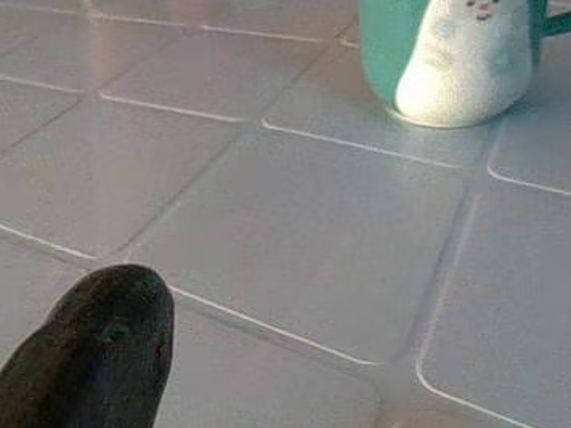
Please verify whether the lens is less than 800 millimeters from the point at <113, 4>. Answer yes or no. yes
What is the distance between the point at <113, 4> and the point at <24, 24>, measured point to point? 61 millimeters
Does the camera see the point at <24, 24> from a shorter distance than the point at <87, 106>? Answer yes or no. no
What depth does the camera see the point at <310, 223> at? 227 millimeters
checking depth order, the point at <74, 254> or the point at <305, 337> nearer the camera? the point at <305, 337>
